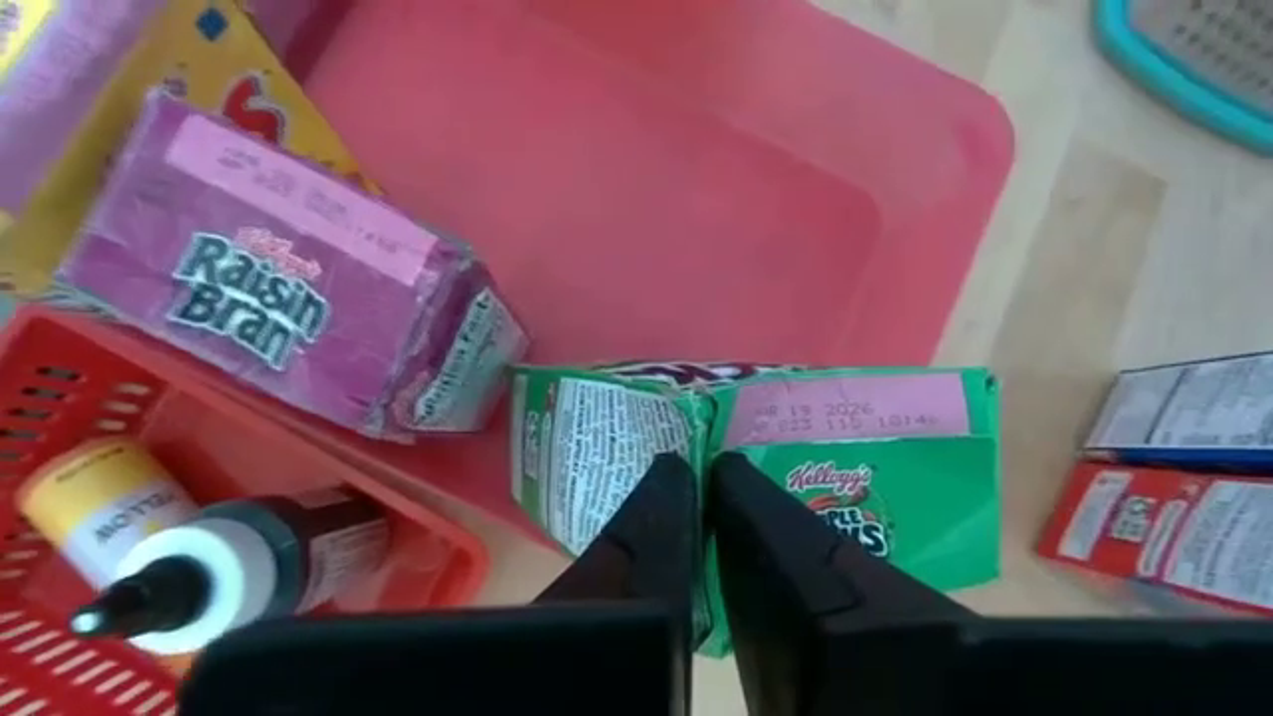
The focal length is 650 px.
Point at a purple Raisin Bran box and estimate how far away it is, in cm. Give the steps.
Pixel: (241, 255)
Edge pixels: (255, 384), (352, 190)
Apparent size = √((352 − 255)² + (384 − 190)²) = 217 px
Physical size ≈ 4.2 cm
Distance = focal length × physical size / apparent size = 650 × 4.2 / 217 = 12.6 cm
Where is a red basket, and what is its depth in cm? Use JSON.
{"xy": [82, 390], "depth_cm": 20.3}
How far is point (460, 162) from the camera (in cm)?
25.3
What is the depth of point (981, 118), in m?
0.205
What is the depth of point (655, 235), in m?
0.256
